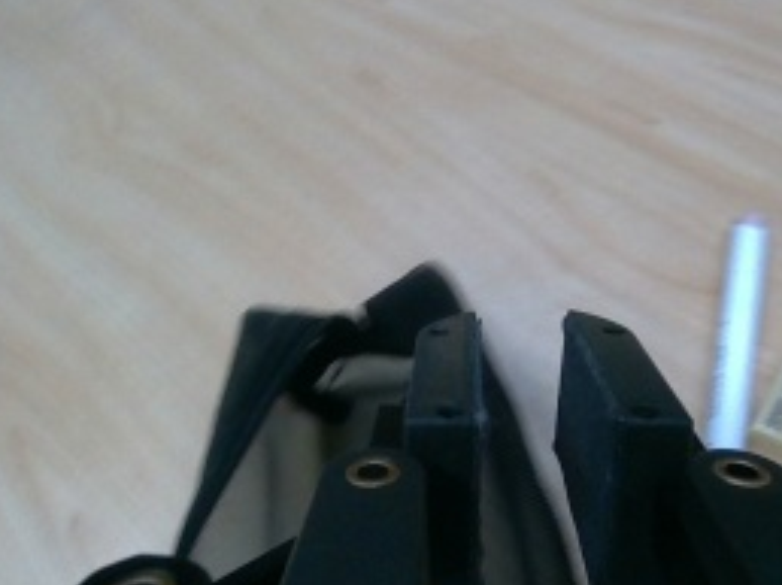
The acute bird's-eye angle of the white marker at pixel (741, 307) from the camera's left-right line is 69 degrees.
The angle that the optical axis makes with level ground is 53 degrees.
